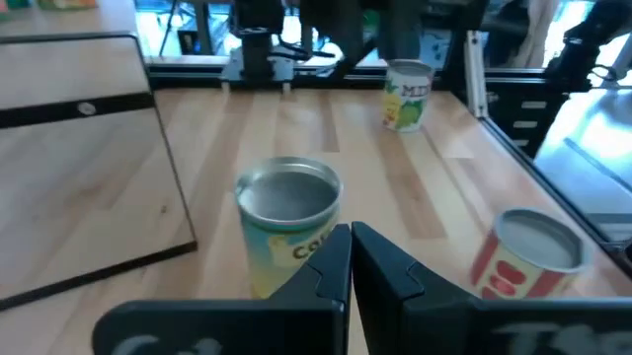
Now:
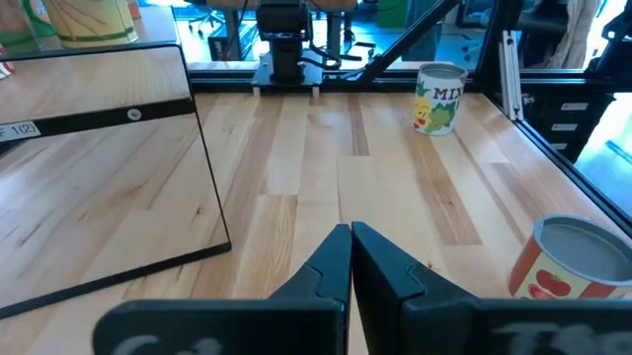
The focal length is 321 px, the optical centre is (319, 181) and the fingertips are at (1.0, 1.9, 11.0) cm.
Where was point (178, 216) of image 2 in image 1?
[142, 215]
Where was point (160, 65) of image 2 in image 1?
[114, 56]
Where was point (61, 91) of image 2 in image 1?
[5, 81]
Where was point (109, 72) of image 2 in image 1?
[57, 62]
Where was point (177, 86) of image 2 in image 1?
[133, 79]
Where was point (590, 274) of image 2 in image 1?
[542, 263]
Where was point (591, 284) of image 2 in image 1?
[543, 273]
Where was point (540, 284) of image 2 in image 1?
[500, 274]
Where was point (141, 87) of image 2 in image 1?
[93, 79]
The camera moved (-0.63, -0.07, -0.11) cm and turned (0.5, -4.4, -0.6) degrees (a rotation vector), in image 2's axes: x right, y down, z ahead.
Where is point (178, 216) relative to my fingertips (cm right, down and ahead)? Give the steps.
Same point in image 1: (142, 215)
Lens distortion: small
Without the rotation = (142, 215) rotated by (-0.5, 4.4, 0.6) degrees = (172, 215)
Disparity in x = 172 - 178 = -6 px, too small to triangulate
Depth by eye ≈ 32.5 cm
Right of the camera = (x - centre x) × depth / focal length = (178 - 319) × 32.5 / 321 = -14.3 cm
Down from the camera = (y - centre y) × depth / focal length = (216 - 181) × 32.5 / 321 = 3.5 cm
From the fingertips = (right, down, depth) - fingertips = (-14.3, 3.5, 32.5) - (1.0, 1.9, 11.0) = (-15.3, 1.6, 21.5) cm
Between the fingers? no
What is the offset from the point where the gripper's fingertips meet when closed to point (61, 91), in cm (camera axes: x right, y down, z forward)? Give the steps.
Same point in image 1: (5, 81)
Lens distortion: small
Without the rotation = (5, 81) rotated by (-0.5, 4.4, 0.6) degrees = (52, 88)
Disparity in x = 52 - 61 = -9 px, too small to triangulate
Depth by eye ≈ 21.2 cm
Right of the camera ≈ -17.2 cm
Down from the camera ≈ -6.0 cm
From the fingertips = (right, down, depth) - fingertips = (-17.2, -6.0, 21.2) - (1.0, 1.9, 11.0) = (-18.2, -7.9, 10.2) cm
Between the fingers? no
